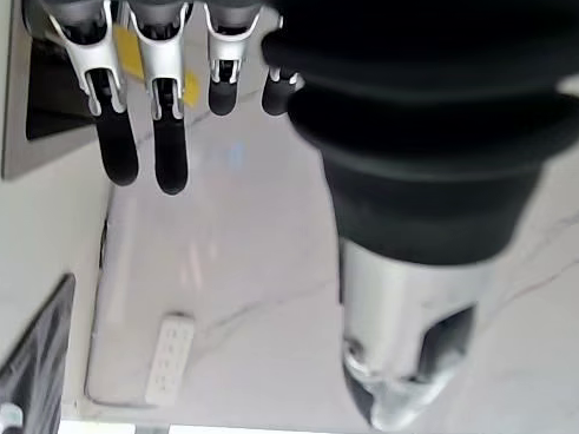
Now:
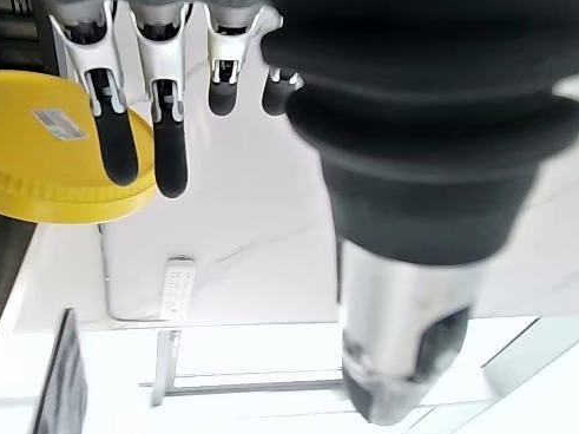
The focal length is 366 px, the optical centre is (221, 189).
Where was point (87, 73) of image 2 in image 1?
on the gripper
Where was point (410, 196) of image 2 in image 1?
on the gripper
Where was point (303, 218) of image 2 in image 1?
[309, 276]
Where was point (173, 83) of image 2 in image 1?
on the gripper
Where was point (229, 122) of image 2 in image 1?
[239, 158]
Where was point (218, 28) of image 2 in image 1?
on the gripper
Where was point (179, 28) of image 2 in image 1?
on the gripper
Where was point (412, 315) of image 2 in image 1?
on the gripper
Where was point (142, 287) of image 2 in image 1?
[130, 351]
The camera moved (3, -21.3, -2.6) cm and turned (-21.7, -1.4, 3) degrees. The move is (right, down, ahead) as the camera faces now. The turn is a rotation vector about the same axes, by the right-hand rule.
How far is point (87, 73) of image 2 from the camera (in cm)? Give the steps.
In image 1: it moves with the camera, so can't triangulate
Estimated depth ≈ 12.5 cm
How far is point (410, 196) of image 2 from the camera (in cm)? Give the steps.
In image 1: it moves with the camera, so can't triangulate
Estimated depth ≈ 6.3 cm
